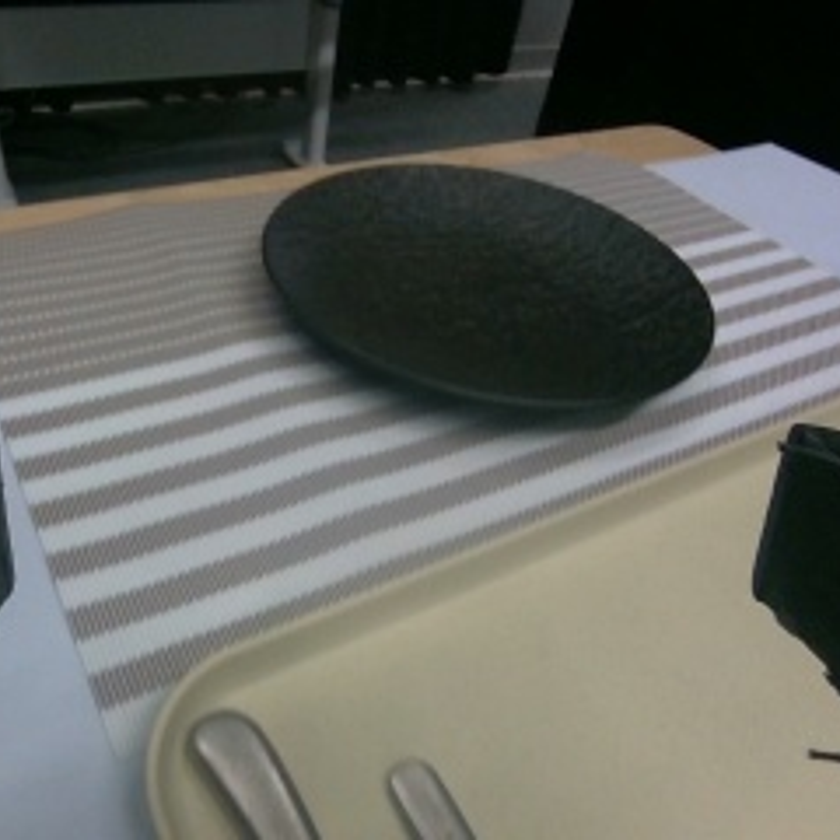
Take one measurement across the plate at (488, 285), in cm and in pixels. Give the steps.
True size ≈ 20.5 cm
Opposite edges: (263, 230), (712, 342)
Size in pixels = √((712 - 263)² + (342 - 230)²) = 463 px
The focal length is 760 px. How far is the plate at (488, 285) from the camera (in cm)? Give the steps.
Distance = focal length × true size / size in pixels = 760 × 20.5 / 463 = 33.7 cm
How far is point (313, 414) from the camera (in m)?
0.30
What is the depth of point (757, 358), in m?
0.36
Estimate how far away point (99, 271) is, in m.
0.36
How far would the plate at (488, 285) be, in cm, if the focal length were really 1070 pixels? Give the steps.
Distance = focal length × true size / size in pixels = 1070 × 20.5 / 463 = 47.4 cm
